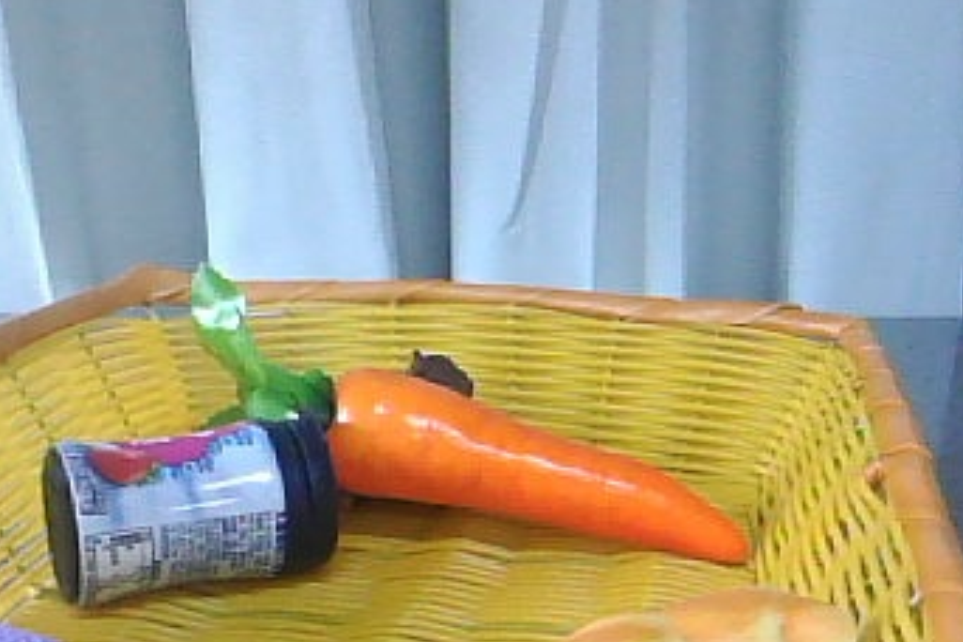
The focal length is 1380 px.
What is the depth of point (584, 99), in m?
0.704
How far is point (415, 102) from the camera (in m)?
0.731
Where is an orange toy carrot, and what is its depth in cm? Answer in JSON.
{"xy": [412, 440], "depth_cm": 43.4}
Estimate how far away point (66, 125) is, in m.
0.741
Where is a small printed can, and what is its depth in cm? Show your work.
Location: (235, 499)
Edge pixels: (49, 527), (337, 495)
Apparent size = √((337 − 49)² + (527 − 495)²) = 290 px
Physical size ≈ 8.1 cm
Distance from the camera = focal length × physical size / apparent size = 1380 × 8.1 / 290 = 38.5 cm
